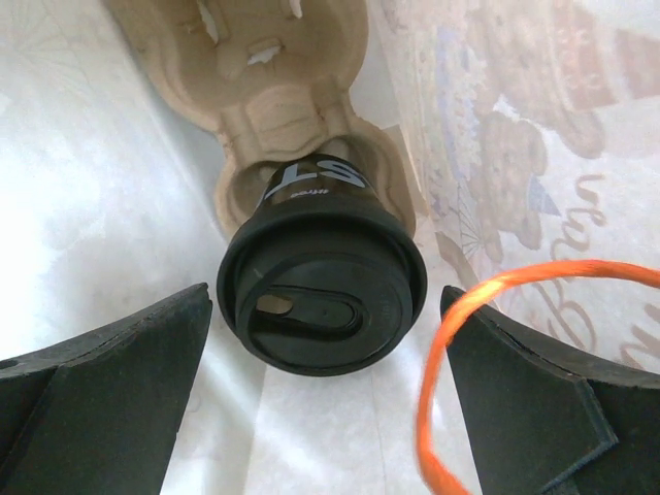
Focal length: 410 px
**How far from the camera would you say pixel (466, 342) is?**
119mm

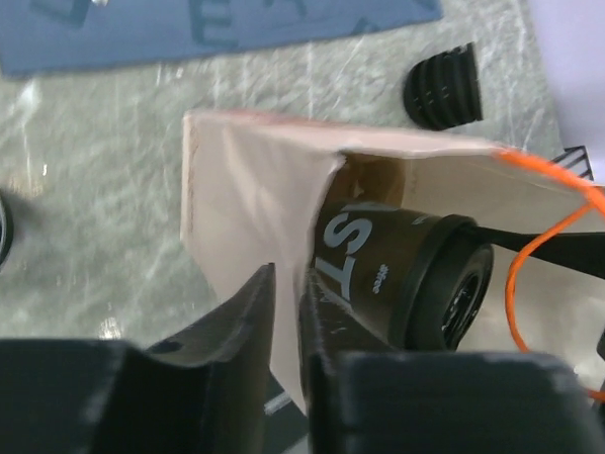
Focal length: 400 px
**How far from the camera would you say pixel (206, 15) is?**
376mm

